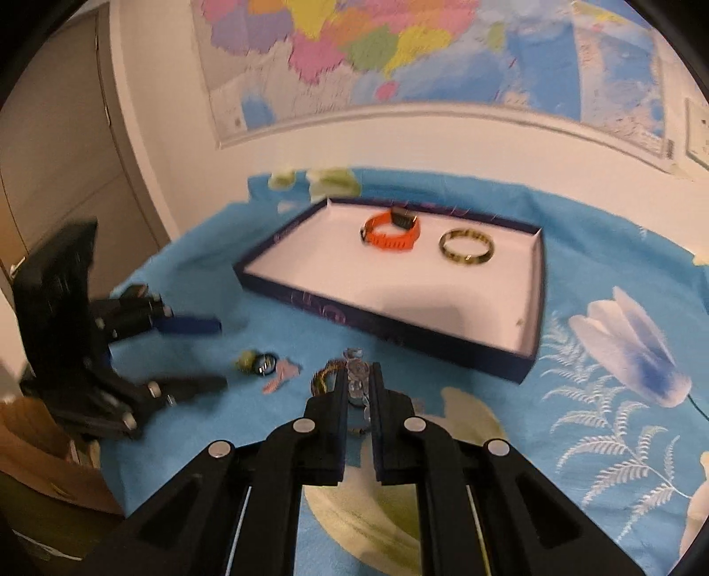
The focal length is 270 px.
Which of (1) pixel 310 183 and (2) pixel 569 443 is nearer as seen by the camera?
(2) pixel 569 443

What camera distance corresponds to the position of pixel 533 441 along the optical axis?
0.420 ft

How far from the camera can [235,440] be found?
0.165 metres

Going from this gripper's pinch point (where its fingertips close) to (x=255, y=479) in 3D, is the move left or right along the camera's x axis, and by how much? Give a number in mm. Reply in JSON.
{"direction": "left", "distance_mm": 26}

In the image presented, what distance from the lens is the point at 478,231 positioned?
28.4cm

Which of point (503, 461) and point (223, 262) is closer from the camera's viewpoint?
point (503, 461)

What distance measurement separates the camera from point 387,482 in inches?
2.65

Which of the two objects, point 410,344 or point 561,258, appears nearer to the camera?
point 410,344

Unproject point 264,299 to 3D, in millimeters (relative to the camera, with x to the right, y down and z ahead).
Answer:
(-97, -7, 276)

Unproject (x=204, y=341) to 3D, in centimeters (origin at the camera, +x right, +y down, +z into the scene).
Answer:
(-15.4, 3.5, 24.5)

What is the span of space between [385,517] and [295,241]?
317 mm

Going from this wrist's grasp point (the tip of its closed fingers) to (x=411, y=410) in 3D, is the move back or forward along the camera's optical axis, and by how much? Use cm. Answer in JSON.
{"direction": "back", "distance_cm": 4.1}

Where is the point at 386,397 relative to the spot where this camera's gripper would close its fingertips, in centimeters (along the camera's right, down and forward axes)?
(1.0, -0.4, -3.6)

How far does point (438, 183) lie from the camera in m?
0.353

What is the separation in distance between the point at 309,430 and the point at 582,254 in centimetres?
38.4

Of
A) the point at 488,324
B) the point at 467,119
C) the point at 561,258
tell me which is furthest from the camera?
the point at 467,119

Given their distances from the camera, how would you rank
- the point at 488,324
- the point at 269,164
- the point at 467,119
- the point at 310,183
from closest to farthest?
the point at 488,324
the point at 467,119
the point at 310,183
the point at 269,164

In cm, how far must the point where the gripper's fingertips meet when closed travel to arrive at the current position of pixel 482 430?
8.9

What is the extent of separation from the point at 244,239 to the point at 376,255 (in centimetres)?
21.8

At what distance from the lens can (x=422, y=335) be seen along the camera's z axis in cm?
18.0

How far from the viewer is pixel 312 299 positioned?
0.226 metres

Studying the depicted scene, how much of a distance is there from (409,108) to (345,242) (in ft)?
0.750

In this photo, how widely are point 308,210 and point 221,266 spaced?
145 millimetres

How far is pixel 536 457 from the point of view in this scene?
0.393ft

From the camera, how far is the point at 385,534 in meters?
0.109

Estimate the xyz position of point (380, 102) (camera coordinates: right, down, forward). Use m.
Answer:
(0.036, -0.310, 0.326)

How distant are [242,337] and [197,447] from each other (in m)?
0.112
